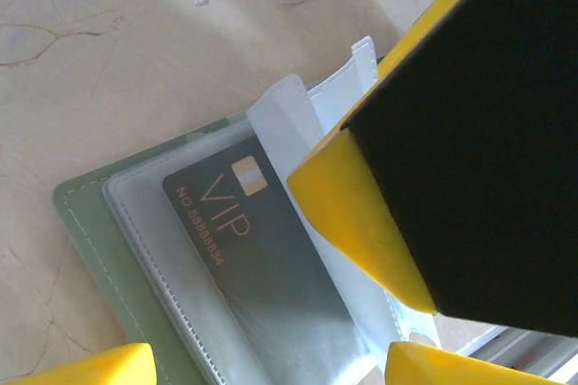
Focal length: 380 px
Q: offset fingertips→the grey-green card holder @ (90, 244), gripper frame, all three axes
[m]
A: left: 0.052 m / up: 0.019 m / forward: 0.027 m
